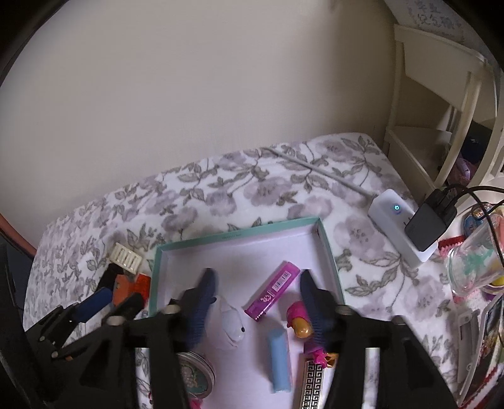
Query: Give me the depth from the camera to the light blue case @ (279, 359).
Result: Somewhere near 163 mm.
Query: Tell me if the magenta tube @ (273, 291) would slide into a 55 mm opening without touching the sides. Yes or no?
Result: yes
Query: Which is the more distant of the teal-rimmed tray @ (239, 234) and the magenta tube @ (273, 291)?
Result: Farther: the teal-rimmed tray
